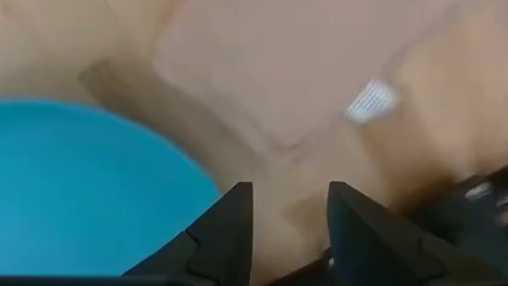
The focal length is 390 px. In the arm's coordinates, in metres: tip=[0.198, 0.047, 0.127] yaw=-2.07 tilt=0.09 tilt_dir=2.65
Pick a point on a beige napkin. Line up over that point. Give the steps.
Beige napkin: at (350, 17)
Spot straight below the gripper: (272, 57)
Error right in the image ≈ 0.044 m
Error up in the image ≈ 0.024 m
Image right, in the arm's axes = (cos(yaw), sin(yaw)) = (cos(-2.07), sin(-2.07)) = (-0.479, -0.878)
Image up, in the arm's axes = (-sin(yaw), cos(yaw)) = (0.878, -0.479)
Move = error right × image right + error up × image up = 0.044 × (-0.479, -0.878) + 0.024 × (0.878, -0.479) = (0.000, -0.050) m
New position = tip + move = (0.198, 0.047) + (0.000, -0.050) = (0.198, -0.003) m
Distance to move = √(0.000² + (-0.050)²) = 0.050 m
Lined up before moving (within 0.02 m)? 0.050 ≥ 0.02, so no
